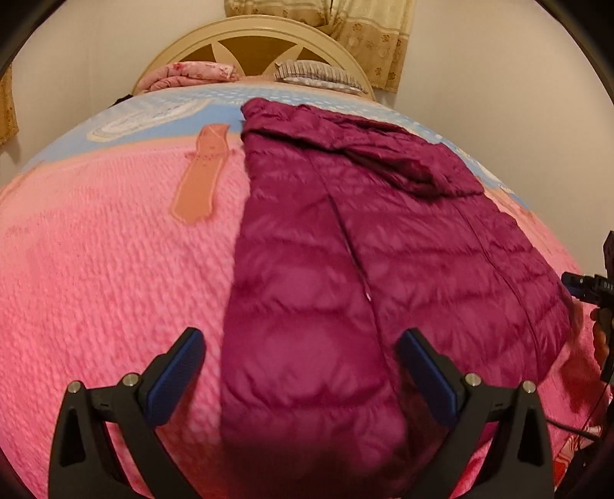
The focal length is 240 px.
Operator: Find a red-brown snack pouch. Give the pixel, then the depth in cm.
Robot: Not visible.
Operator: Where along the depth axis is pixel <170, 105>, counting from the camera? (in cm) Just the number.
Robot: 44.0
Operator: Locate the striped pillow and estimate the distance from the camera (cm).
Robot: <318, 75>, 109.6 cm
